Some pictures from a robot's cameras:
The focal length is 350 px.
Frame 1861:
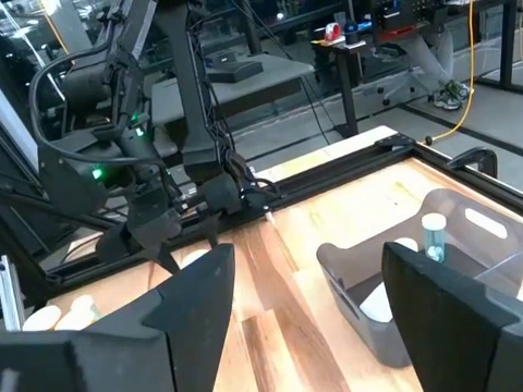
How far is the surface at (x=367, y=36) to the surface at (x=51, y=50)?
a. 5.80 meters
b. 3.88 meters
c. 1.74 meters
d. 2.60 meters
d.

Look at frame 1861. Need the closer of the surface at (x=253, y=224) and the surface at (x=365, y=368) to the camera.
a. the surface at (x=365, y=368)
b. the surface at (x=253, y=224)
a.

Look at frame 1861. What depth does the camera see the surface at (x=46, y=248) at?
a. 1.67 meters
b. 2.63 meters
b.

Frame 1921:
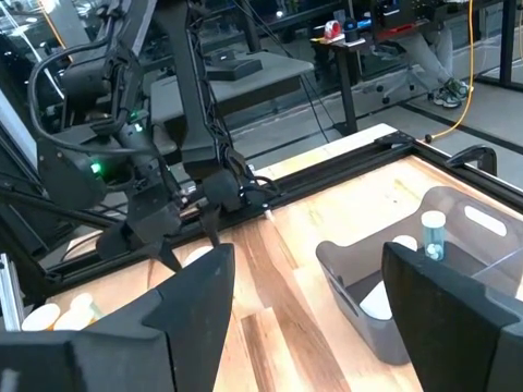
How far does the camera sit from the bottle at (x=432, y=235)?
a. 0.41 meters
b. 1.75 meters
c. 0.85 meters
a.

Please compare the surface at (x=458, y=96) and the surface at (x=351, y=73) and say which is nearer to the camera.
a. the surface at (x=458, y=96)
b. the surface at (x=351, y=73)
a.

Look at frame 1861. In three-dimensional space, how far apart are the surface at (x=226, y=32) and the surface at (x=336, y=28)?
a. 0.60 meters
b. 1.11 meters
b.

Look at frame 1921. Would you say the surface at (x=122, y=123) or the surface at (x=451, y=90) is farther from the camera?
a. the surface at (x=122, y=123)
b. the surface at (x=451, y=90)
b.

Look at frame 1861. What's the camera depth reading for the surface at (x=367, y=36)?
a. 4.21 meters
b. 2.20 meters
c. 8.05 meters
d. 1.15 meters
b.

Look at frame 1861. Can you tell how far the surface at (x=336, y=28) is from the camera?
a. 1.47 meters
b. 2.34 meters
b.

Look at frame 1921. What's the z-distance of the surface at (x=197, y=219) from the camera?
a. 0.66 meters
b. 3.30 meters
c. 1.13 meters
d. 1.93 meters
a.

